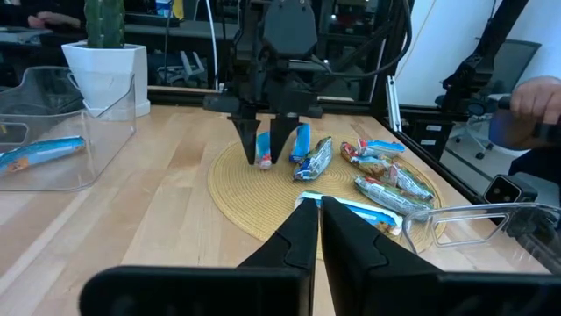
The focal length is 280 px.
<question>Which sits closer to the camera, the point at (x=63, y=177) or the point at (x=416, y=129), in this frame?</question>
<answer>The point at (x=63, y=177)</answer>
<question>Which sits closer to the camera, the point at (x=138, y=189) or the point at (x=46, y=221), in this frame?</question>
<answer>The point at (x=46, y=221)</answer>
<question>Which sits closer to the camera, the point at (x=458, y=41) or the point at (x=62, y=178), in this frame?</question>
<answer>The point at (x=62, y=178)</answer>
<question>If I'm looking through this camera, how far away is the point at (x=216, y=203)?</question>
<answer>~37.6 centimeters</answer>
